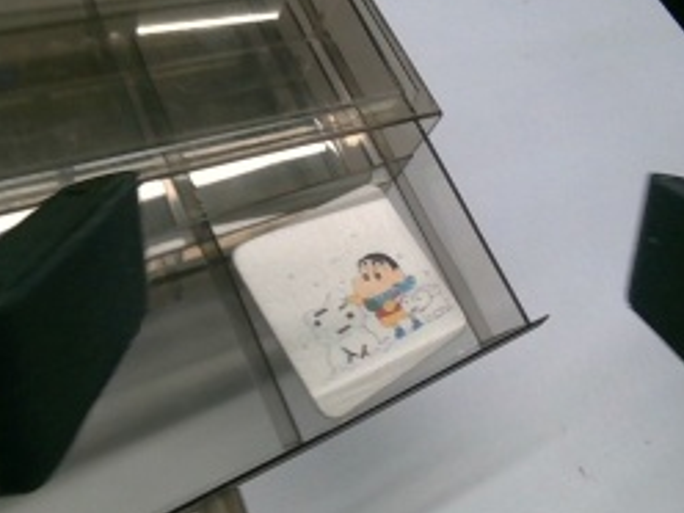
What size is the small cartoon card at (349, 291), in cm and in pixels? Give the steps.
Actual span ~ 5.4 cm
Edges: (306, 219), (398, 373)
Span in pixels = sqrt((398 - 306)**2 + (373 - 219)**2) = 179 px
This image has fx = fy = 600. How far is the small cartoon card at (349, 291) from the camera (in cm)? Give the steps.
Distance from the camera = focal length * actual span / span in pixels = 600 * 5.4 / 179 = 18.1 cm
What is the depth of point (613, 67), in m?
0.404
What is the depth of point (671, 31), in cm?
45.0
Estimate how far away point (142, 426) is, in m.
0.216
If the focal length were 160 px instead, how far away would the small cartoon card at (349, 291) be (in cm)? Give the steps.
Distance from the camera = focal length * actual span / span in pixels = 160 * 5.4 / 179 = 4.8 cm
